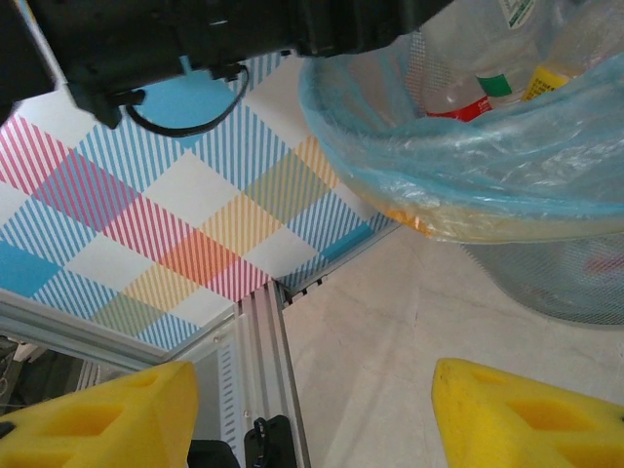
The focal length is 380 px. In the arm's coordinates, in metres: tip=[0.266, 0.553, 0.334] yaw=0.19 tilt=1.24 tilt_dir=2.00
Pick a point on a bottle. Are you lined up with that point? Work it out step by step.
Bottle: pixel (592, 38)
Spot straight below the gripper: below the image
Offset right in the image ≈ 0.135 m
Offset up in the image ≈ 0.200 m
Image right, in the arm's axes = (cos(yaw), sin(yaw)) = (cos(0.19), sin(0.19)) = (0.982, 0.189)
Image up, in the arm's axes = (-sin(yaw), cos(yaw)) = (-0.189, 0.982)
Move = offset right * image right + offset up * image up = 0.135 * (0.982, 0.189) + 0.200 * (-0.189, 0.982) = (0.095, 0.222) m
Goal = tip + move = (0.266, 0.553) + (0.095, 0.222) = (0.361, 0.775) m
Distance to move = sqrt(0.095^2 + 0.222^2) = 0.241 m
Lined up (within 0.02 m)? 0.241 >= 0.02, so no
